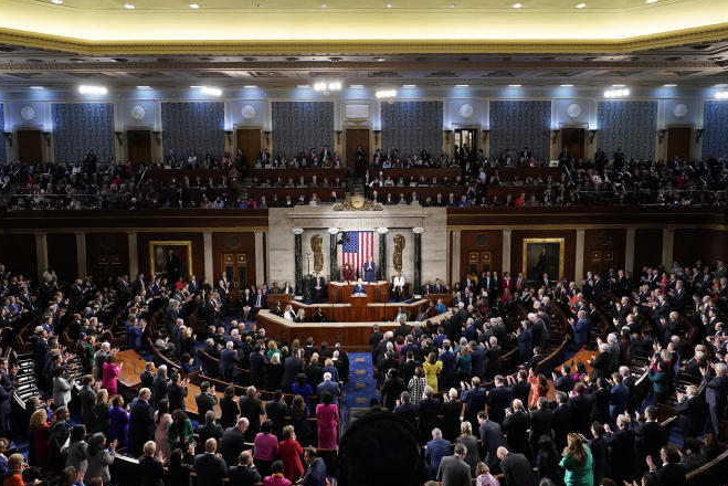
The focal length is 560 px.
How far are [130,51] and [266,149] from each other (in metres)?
10.3

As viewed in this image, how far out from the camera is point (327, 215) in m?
22.1

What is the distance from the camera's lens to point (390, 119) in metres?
26.9

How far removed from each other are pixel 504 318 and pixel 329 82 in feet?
32.4

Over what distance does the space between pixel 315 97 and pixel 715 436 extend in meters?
21.3

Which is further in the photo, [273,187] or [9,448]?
[273,187]

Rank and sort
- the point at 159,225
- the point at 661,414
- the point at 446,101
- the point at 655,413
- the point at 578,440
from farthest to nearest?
1. the point at 446,101
2. the point at 159,225
3. the point at 661,414
4. the point at 655,413
5. the point at 578,440

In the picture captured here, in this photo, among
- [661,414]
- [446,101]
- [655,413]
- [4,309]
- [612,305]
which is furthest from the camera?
[446,101]

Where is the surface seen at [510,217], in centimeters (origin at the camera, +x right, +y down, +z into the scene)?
(585, -107, 2236)

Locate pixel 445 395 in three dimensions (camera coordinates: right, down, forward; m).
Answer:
(1.56, 2.89, 10.96)

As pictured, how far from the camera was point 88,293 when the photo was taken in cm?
1859

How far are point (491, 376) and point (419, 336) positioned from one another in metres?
1.97

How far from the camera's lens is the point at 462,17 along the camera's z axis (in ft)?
54.5

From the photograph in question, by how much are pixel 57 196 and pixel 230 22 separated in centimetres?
1063

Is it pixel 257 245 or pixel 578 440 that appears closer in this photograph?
pixel 578 440

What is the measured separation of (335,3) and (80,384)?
11.5m

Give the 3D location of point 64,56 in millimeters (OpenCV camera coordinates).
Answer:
(-9753, -6078, 17946)

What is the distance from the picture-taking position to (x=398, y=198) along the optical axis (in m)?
22.9

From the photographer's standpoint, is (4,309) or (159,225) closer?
(4,309)

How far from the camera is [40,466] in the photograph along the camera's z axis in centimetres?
810

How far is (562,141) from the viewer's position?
89.5 feet

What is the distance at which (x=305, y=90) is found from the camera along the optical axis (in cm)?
2619

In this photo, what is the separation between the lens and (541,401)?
340 inches
